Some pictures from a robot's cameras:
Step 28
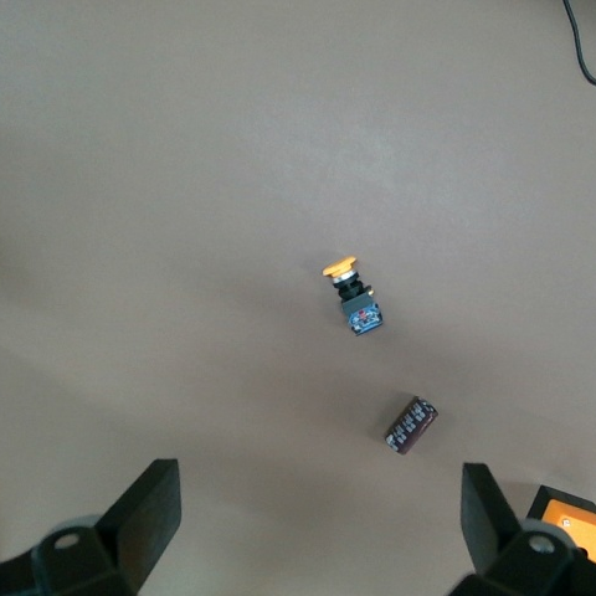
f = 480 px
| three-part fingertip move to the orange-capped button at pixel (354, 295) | right: 1.1cm, up: 2.3cm and forward: 35.4cm |
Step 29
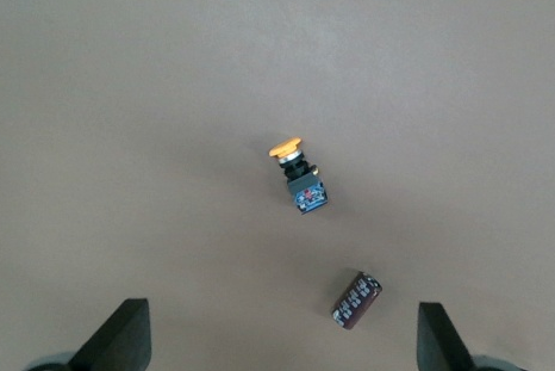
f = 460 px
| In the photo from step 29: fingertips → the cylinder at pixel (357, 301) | 38.2cm |
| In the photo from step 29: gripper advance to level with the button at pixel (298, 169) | 34.7cm |
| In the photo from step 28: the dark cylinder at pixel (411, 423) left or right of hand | right |
